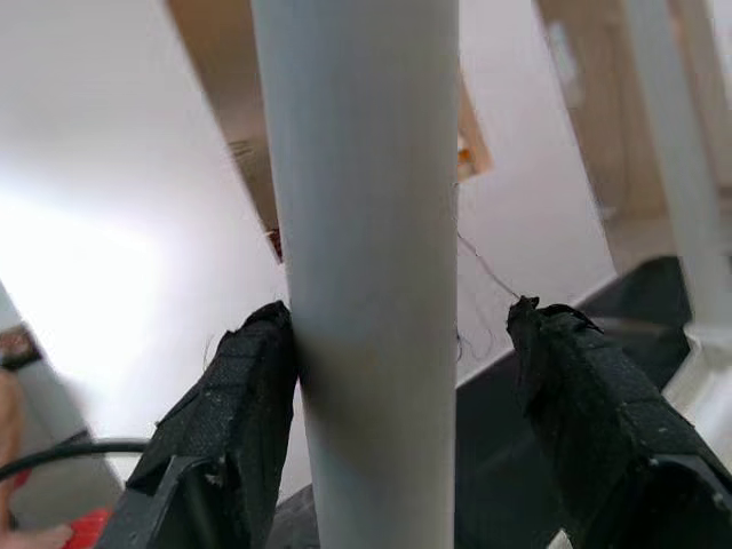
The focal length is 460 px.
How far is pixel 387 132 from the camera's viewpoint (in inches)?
2.86

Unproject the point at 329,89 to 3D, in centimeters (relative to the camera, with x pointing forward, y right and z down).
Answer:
(7.1, -0.6, -2.7)

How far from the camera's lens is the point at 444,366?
3.60 inches

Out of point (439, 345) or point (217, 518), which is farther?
point (439, 345)

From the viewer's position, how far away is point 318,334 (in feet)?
0.281

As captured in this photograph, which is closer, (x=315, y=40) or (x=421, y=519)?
(x=315, y=40)

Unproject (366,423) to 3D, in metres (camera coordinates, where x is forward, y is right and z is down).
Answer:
(0.089, 0.000, 0.030)

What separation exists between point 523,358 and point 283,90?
7.0 centimetres

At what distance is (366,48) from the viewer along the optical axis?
69 mm

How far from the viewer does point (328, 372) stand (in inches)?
3.45

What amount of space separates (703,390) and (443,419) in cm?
41.7

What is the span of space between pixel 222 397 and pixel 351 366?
25 millimetres

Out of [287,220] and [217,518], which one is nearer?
[217,518]

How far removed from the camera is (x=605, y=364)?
0.073 m

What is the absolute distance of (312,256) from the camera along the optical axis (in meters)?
0.082

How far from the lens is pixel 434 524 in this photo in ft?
0.339

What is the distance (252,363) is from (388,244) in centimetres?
3.0

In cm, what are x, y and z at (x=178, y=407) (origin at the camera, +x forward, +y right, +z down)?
(6.9, -2.8, 2.1)

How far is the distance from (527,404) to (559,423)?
0.014m

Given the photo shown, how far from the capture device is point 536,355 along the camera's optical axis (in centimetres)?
8.8

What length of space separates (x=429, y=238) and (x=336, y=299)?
1.9cm
